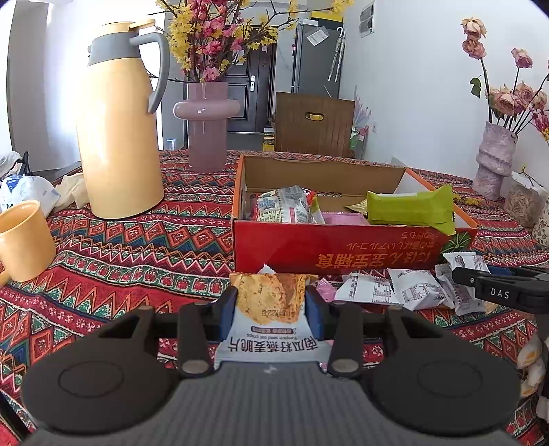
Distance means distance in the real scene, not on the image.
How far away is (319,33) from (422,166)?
2268 mm

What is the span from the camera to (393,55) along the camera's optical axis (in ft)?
4.495

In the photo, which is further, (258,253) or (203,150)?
(203,150)

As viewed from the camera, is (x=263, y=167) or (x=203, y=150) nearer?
(x=263, y=167)

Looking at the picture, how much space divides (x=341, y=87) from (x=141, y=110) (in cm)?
295.3

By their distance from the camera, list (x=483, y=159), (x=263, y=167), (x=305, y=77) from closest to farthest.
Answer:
1. (x=263, y=167)
2. (x=483, y=159)
3. (x=305, y=77)

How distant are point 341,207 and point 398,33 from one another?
1.709m

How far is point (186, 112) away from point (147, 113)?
166 mm

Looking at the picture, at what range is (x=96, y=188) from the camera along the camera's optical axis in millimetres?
326

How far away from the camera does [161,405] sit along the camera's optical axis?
0.139 feet

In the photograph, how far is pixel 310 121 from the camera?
3.852 ft

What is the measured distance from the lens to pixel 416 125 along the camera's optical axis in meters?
1.238

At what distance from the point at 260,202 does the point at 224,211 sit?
4.15 inches

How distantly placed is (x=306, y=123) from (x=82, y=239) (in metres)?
1.124

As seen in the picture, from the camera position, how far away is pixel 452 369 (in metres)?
0.047

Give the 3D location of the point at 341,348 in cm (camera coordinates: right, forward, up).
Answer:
(2.1, 6.8, -3.5)

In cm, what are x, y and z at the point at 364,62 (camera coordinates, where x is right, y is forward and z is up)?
(86.5, 190.4, 154.7)

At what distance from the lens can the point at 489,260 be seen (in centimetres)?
31.4

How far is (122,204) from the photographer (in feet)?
1.138

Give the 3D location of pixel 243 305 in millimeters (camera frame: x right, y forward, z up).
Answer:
(-14, 121, -37)

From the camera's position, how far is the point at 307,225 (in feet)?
0.789

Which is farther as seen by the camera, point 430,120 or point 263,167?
point 430,120

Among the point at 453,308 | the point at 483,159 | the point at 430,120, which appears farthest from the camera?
the point at 430,120
